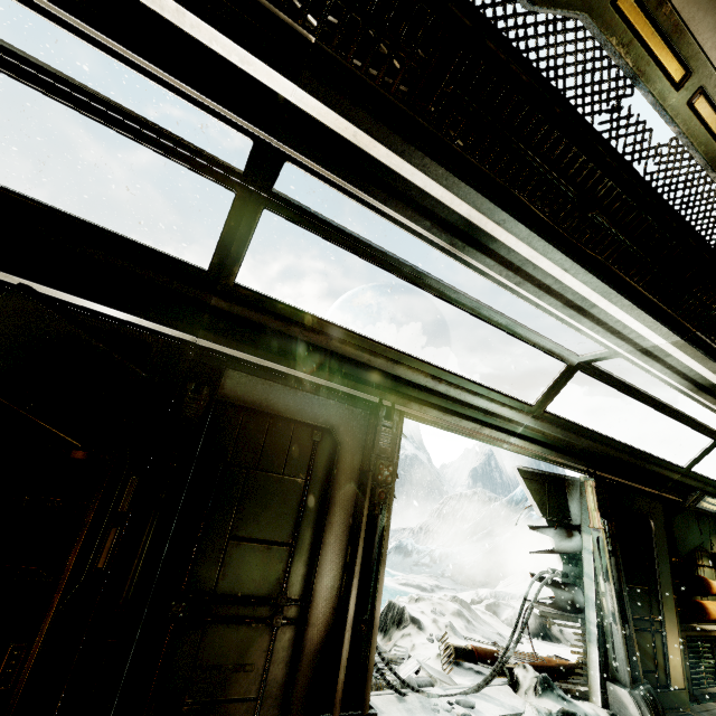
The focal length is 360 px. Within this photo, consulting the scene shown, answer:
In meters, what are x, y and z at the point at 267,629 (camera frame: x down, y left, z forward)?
(2.01, 0.67, 2.65)

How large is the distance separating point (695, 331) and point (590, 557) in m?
3.34

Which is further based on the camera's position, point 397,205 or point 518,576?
point 518,576

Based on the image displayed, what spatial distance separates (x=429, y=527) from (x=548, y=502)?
23839 millimetres

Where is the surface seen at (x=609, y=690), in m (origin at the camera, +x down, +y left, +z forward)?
(3.90, -2.95, 4.20)

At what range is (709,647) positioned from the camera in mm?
5816

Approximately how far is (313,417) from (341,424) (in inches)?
11.2

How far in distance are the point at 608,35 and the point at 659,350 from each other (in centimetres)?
275

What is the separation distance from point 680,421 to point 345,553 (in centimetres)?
494

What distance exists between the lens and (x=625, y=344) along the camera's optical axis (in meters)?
3.36

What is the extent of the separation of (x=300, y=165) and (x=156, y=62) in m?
0.80

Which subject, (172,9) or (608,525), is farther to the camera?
(608,525)

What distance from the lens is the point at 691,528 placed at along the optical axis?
6.03m

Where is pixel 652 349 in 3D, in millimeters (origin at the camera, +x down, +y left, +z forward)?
(-79, -2769, 3363)

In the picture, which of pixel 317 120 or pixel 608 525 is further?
pixel 608 525

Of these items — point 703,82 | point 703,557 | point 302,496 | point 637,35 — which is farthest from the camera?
point 703,557

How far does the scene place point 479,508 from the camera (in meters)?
25.6

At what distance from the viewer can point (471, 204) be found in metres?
2.18

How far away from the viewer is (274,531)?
2826 millimetres

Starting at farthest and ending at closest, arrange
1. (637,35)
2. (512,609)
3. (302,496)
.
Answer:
(512,609), (302,496), (637,35)

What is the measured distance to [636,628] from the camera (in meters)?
4.76

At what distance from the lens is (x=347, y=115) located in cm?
180

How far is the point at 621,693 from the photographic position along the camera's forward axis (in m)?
4.10
